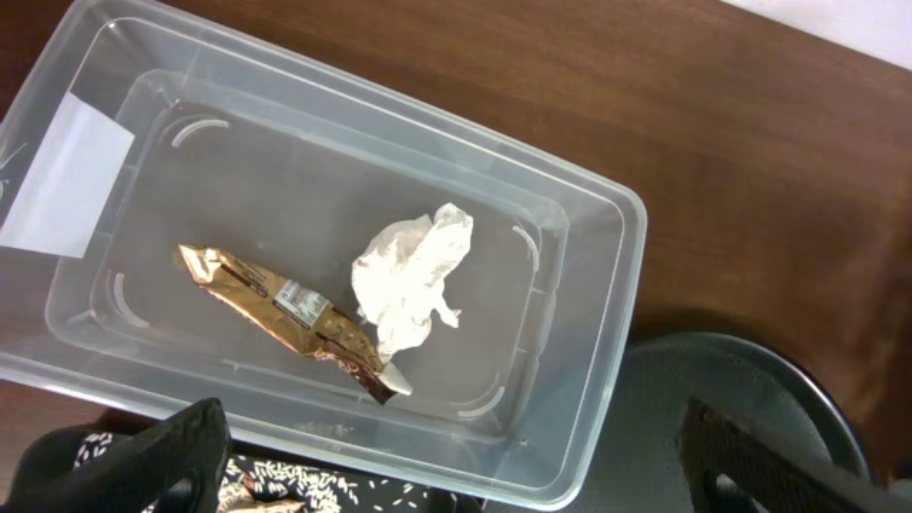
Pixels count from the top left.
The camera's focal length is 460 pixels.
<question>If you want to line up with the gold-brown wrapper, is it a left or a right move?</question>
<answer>left</answer>
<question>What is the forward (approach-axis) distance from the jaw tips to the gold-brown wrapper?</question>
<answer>181mm</answer>
